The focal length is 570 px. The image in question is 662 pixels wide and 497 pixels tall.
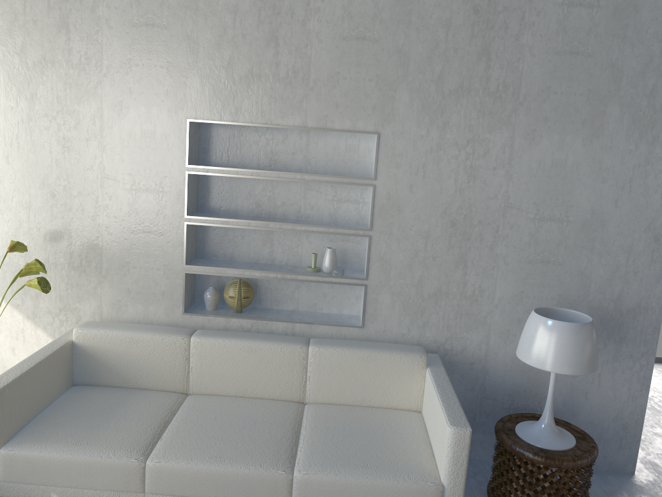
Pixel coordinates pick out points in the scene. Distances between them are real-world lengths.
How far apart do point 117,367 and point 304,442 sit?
1018 millimetres

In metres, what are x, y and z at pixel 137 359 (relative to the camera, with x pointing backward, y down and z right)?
(-2.75, 0.53, -0.93)

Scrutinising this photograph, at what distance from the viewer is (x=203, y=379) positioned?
276 cm

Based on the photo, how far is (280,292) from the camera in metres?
3.14

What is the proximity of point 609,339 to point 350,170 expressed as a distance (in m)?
1.58

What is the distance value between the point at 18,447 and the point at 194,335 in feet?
2.78

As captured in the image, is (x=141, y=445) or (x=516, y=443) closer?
(x=141, y=445)

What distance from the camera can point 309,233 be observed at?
10.1ft

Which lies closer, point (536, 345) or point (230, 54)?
point (536, 345)

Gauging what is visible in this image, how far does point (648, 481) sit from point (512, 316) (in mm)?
1129

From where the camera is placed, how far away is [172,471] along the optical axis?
2184mm

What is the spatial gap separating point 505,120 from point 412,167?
49 centimetres

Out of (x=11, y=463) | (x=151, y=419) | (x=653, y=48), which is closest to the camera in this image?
(x=11, y=463)

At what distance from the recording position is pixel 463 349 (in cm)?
295

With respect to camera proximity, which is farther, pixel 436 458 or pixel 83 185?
pixel 83 185

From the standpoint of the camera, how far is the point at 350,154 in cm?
300

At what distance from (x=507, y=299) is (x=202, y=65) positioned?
1.89 meters

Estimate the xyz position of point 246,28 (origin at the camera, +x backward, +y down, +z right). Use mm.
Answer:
(-2703, -1035, -398)

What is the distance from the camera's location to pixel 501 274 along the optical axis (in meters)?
2.87

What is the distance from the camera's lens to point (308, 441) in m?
2.39

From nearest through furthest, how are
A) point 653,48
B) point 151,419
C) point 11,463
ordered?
point 11,463, point 151,419, point 653,48

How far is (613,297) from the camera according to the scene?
2877 mm

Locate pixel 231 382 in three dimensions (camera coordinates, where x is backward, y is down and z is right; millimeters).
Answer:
(-2757, 642, -480)
